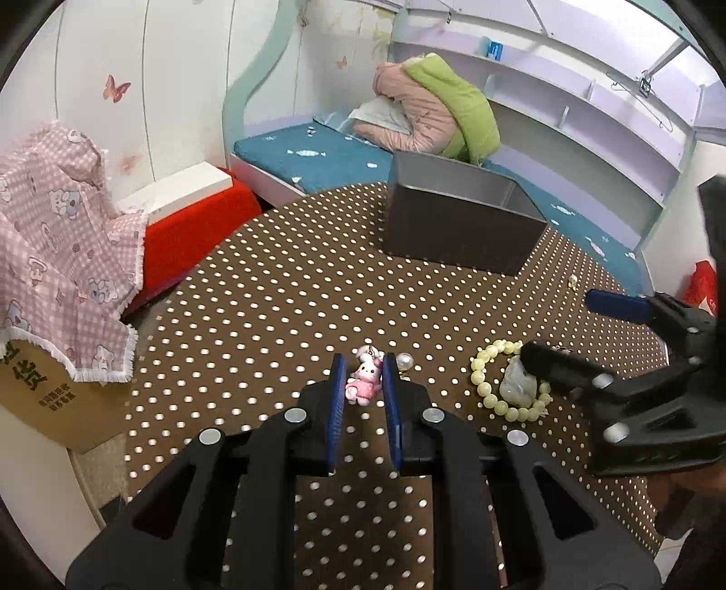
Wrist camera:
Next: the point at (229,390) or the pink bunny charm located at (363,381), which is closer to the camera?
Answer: pink bunny charm located at (363,381)
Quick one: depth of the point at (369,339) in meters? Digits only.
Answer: 0.18
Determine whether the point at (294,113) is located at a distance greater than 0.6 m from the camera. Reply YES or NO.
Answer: YES
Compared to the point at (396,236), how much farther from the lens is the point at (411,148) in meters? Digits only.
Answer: 0.89
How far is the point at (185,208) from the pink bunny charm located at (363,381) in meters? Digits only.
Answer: 1.06
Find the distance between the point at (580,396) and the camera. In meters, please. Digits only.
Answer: 0.08
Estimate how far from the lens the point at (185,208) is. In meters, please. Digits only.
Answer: 0.86
